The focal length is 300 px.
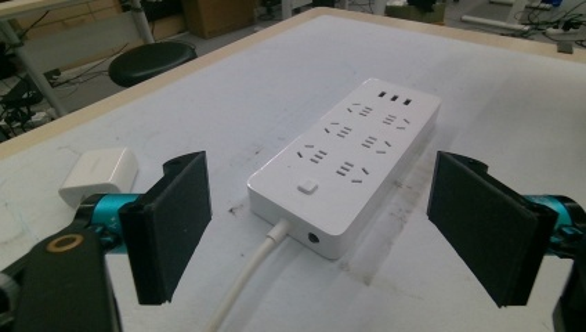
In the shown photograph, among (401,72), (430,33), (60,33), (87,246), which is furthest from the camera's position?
(60,33)

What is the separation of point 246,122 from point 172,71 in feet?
0.654

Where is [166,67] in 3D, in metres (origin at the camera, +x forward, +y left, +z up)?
(1.034, 0.439, 0.343)

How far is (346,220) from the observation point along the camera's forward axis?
203 mm

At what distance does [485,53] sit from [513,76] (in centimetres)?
8.3

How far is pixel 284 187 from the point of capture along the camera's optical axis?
22.6cm

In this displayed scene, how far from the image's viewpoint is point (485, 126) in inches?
12.76

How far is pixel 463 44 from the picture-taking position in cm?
49.6

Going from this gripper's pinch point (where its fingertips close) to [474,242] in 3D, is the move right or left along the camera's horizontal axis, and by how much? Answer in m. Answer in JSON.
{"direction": "right", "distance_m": 0.040}

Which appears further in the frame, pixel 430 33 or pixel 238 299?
pixel 430 33

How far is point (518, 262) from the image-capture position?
0.220 feet

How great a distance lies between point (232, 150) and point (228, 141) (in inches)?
0.62

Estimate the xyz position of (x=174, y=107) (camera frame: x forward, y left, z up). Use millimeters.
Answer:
(379, 150, 75)

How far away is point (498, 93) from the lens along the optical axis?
1.230 feet

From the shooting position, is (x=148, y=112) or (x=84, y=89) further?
(x=84, y=89)

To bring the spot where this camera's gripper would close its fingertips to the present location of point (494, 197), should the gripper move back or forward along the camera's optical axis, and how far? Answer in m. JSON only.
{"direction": "back", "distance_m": 0.039}

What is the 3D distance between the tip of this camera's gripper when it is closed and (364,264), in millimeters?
121

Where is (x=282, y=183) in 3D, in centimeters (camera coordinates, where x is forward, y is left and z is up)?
(23.0, 0.8, -1.3)

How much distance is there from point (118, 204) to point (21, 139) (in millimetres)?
378

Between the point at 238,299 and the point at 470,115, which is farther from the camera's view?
the point at 470,115

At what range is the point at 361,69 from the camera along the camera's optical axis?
436 millimetres

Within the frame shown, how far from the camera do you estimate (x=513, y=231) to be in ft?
0.225

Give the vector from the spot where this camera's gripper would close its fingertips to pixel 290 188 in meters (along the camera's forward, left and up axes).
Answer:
(0.112, 0.011, -0.010)

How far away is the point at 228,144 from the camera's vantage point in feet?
1.042

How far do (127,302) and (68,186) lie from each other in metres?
0.111

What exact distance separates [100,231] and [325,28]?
23.09 inches

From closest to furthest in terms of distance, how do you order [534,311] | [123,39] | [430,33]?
[534,311] < [430,33] < [123,39]
